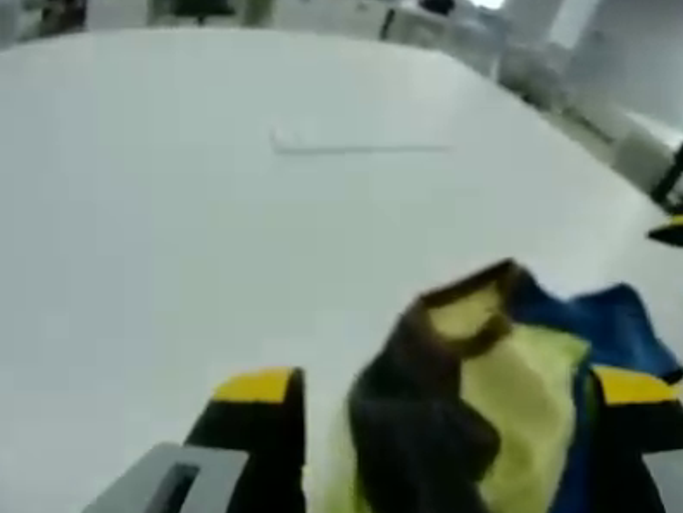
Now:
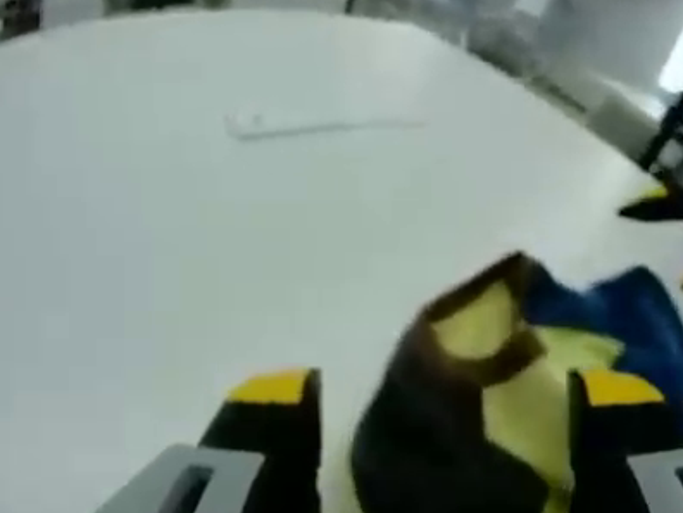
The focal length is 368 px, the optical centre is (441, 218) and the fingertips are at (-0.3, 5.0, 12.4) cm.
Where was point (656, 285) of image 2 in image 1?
[635, 300]
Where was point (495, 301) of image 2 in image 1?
[484, 299]
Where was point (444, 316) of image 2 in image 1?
[439, 305]
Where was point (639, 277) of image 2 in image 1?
[620, 292]
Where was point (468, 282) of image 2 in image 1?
[462, 280]
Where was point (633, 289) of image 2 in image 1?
[613, 302]
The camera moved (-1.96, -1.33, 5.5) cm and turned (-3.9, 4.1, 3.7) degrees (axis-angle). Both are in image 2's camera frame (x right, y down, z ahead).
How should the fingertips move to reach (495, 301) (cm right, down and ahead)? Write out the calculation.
Same point in image 1: (484, 299)
Lens distortion: small
Corrected for the turn = (484, 299) rotated by (3.9, -4.1, -3.7) degrees = (461, 271)
Shift in x = 461 - 495 = -34 px
Pixels from centre = 461 - 441 = 20 px
Depth = (focal length · move right - pixels from centre · move ahead) / shift = (368 · (-1.96) - 20 · 5.5) / (-34) = (-721.28 - 110) / (-34) = -831.28 / (-34) = 24.4 cm
Right of the camera ≈ 3.7 cm
Down from the camera ≈ 5.6 cm
Offset = (right, down, depth) - fingertips = (3.7, 5.6, 24.4) - (-0.3, 5.0, 12.4) = (4.0, 0.6, 12.0) cm
Between the fingers? no
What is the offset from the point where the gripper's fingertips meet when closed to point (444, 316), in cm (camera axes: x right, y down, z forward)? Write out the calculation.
Same point in image 1: (439, 305)
Lens distortion: small
Corrected for the turn = (439, 305) rotated by (3.9, -4.1, -3.7) degrees = (418, 280)
Shift in y = 280 - 316 = -36 px
Pixels from centre = 280 - 218 = 62 px
Depth = (focal length · move down - pixels from centre · move ahead) / shift = (368 · (-1.33) - 62 · 5.5) / (-36) = (-489.44 - 341) / (-36) = -830.44 / (-36) = 23.1 cm
Right of the camera ≈ 0.1 cm
Down from the camera ≈ 6.3 cm
Offset = (right, down, depth) - fingertips = (0.1, 6.3, 23.1) - (-0.3, 5.0, 12.4) = (0.4, 1.3, 10.7) cm
Between the fingers? no
